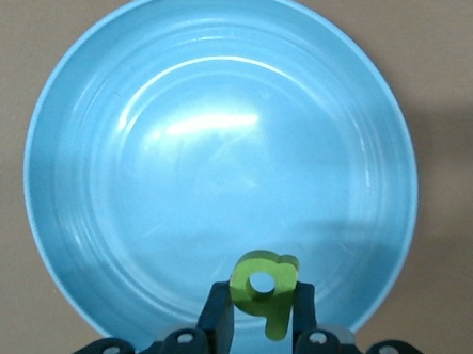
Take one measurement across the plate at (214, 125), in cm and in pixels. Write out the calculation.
True size ~ 19.5 cm
Opposite edges: (24, 180), (412, 145)
Size in the image = sqrt((412 - 24)**2 + (180 - 145)**2) = 390 px
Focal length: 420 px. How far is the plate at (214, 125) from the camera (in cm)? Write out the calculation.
Depth = focal length * true size / size in the image = 420 * 19.5 / 390 = 21.0 cm
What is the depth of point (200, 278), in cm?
23.4
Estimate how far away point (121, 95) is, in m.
0.224
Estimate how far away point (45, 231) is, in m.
0.218
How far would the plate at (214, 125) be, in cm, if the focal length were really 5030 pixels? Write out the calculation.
Depth = focal length * true size / size in the image = 5030 * 19.5 / 390 = 251.5 cm
